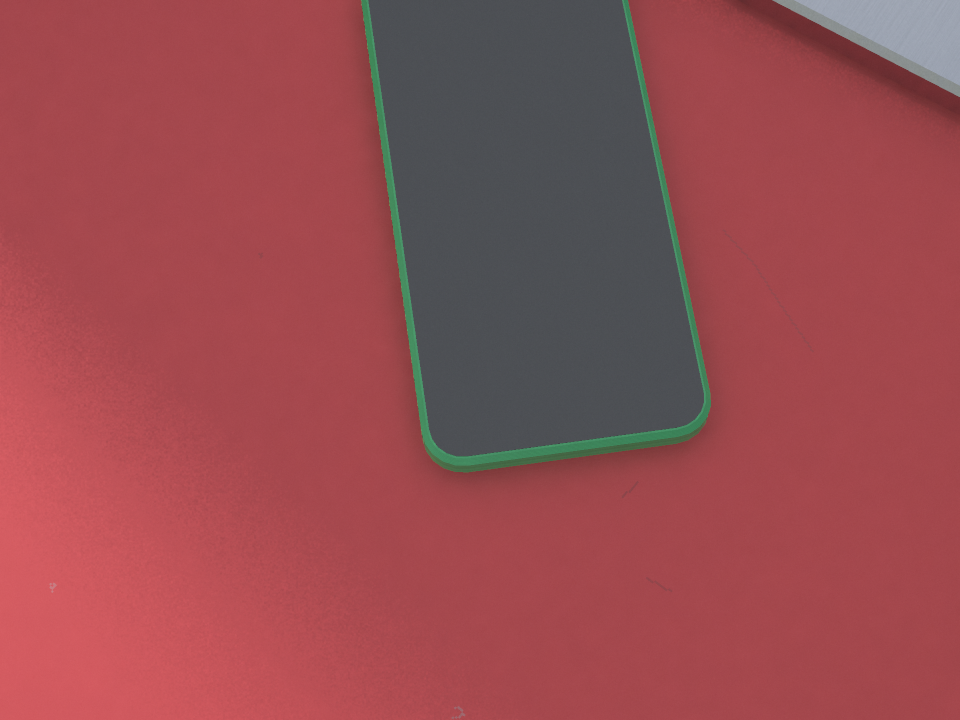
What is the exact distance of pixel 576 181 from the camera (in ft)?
1.685

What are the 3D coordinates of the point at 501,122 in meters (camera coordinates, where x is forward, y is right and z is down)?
(0.521, 0.006, -0.067)

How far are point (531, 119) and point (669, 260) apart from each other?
0.058m

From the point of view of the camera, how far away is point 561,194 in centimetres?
51.2

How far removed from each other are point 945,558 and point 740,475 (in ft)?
0.185

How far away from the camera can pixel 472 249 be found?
0.505 m

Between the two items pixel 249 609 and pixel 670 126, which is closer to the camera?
pixel 249 609

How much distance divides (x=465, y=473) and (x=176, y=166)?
124 mm

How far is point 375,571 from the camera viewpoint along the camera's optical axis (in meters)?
0.477

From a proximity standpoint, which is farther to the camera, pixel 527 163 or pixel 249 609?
pixel 527 163

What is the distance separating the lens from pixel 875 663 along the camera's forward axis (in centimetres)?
46.6

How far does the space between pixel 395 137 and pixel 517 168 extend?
36mm

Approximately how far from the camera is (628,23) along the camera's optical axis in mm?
535

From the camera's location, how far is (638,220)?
0.509 meters

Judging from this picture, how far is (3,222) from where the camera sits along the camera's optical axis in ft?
1.704

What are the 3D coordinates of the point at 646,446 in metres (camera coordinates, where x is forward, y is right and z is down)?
(0.488, 0.044, 0.023)

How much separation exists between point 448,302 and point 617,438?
5.9 centimetres

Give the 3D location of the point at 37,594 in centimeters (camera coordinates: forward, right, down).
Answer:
(47.6, -11.4, 6.0)

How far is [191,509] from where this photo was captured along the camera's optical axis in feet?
1.590

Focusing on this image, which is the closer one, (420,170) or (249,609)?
(249,609)

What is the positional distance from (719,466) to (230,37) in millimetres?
192
